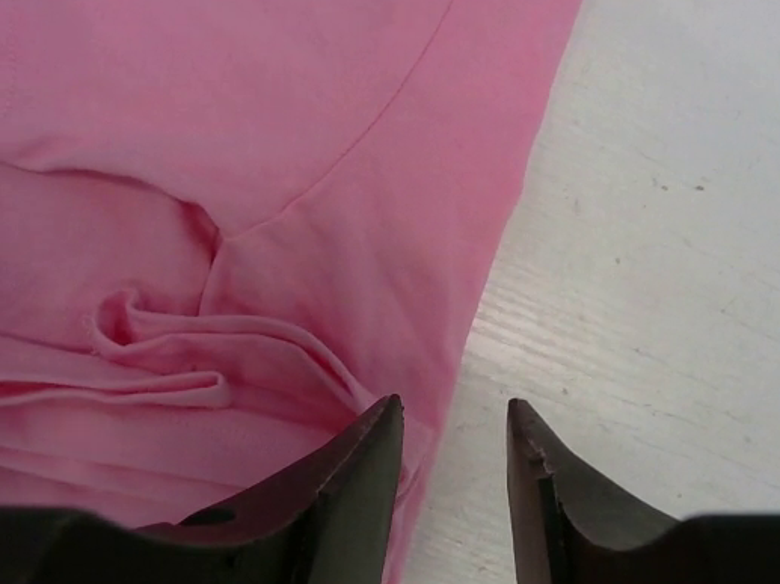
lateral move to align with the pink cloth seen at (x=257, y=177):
Left 6 centimetres
